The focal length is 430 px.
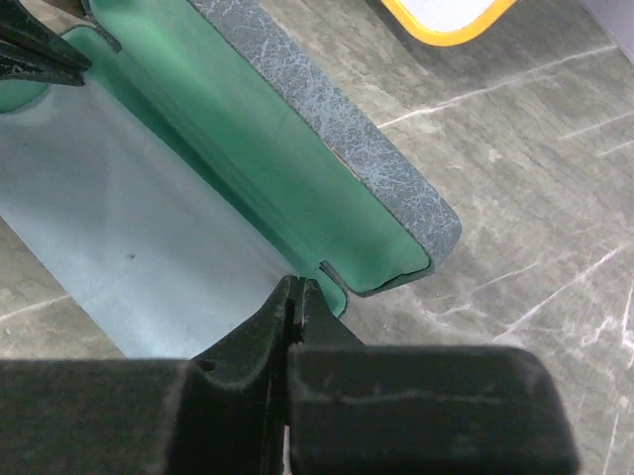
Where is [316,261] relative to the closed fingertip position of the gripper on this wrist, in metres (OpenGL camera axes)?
(0.005, 0.008, -0.024)

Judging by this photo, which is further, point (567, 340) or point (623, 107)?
point (623, 107)

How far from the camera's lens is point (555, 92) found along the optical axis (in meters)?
0.25

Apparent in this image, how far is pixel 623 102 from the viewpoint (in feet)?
0.86

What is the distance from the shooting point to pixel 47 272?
165 mm

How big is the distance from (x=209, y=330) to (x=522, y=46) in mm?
237

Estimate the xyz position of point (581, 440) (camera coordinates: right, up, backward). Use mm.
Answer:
(126, -97, -203)

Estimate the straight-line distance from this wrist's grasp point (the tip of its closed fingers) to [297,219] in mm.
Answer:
31

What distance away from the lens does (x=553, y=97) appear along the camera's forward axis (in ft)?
0.81

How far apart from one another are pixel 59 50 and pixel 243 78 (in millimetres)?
61

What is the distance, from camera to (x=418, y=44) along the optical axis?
23.4 centimetres

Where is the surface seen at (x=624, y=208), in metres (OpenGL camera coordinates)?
(0.175, 0.017, -0.242)

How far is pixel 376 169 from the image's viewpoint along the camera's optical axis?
0.376 feet

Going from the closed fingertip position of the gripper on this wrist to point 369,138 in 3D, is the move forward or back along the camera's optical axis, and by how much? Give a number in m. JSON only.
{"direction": "back", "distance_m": 0.033}

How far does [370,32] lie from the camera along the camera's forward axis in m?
0.23

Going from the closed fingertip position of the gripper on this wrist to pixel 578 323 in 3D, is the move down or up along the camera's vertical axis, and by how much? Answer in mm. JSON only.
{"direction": "down", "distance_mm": 26}

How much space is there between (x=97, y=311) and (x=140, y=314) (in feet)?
0.06

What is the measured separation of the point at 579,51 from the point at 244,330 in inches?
10.98

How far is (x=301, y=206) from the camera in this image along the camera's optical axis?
162 mm

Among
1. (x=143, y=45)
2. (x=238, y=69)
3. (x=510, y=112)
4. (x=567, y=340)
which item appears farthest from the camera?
(x=510, y=112)

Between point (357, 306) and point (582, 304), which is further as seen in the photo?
point (582, 304)

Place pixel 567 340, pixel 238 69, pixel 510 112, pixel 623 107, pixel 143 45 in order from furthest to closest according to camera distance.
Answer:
1. pixel 623 107
2. pixel 510 112
3. pixel 567 340
4. pixel 143 45
5. pixel 238 69

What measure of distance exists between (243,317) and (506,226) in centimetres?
14.2

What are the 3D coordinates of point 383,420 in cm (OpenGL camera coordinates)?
(0.5, -1.3, -3.1)

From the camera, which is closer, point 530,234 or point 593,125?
point 530,234

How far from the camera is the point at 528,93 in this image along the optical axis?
0.24 meters

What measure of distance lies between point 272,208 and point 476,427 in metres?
0.15
